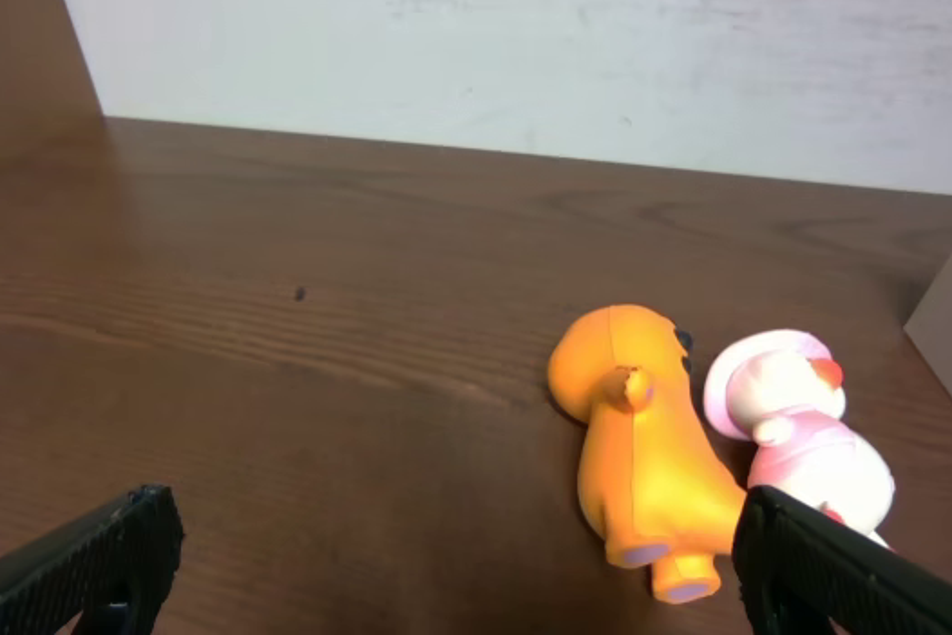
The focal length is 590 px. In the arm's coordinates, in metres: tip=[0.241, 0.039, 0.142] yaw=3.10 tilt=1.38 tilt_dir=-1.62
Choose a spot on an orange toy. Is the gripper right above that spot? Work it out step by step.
Orange toy: at (663, 498)
Spot straight below the gripper: below the picture
Error right in the picture ≈ 0.085 m
Error up in the picture ≈ 0.080 m
Picture right, in the arm's axes = (cos(yaw), sin(yaw)) = (cos(3.10), sin(3.10)) = (-0.999, 0.042)
Picture up, in the arm's axes = (-sin(yaw), cos(yaw)) = (-0.042, -0.999)
Move = error right × picture right + error up × picture up = 0.085 × (-0.999, 0.042) + 0.080 × (-0.042, -0.999) = (-0.088, -0.076) m
Goal = tip + move = (0.241, 0.039) + (-0.088, -0.076) = (0.153, -0.037) m
Distance to move = √((-0.088)² + (-0.076)²) = 0.116 m
Lined up (within 0.02 m)? 0.116 ≥ 0.02, so no
